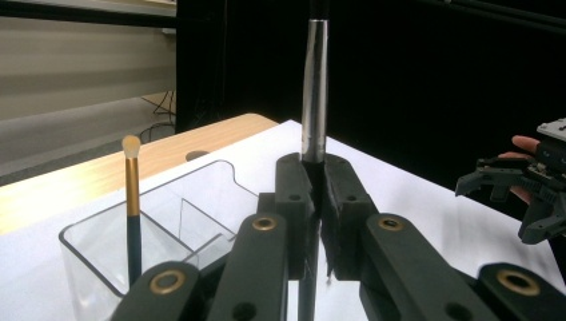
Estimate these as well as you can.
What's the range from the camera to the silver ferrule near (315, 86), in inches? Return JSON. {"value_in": 3.6}
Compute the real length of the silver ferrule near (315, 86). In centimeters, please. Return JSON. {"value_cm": 4.4}
